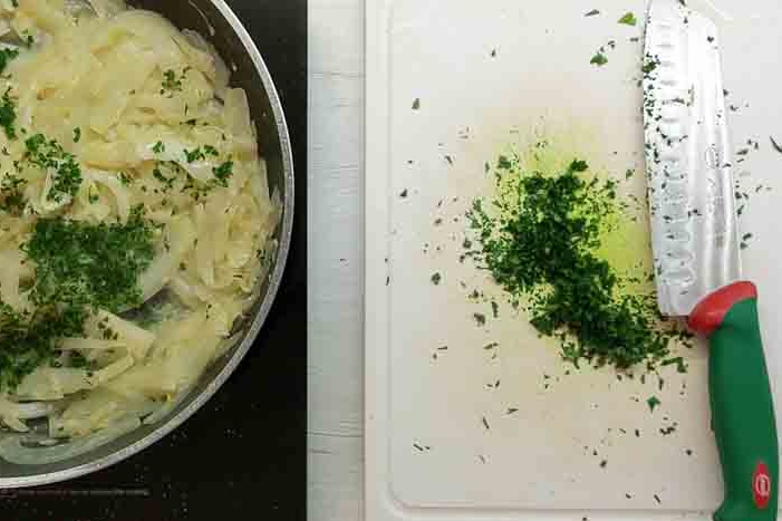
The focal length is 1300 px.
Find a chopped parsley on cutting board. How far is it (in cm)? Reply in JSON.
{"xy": [568, 264], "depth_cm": 69.5}
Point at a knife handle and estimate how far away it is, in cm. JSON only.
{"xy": [742, 412], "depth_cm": 67.2}
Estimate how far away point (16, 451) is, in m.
0.654
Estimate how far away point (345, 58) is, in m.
0.715
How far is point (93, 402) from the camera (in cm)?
65.9
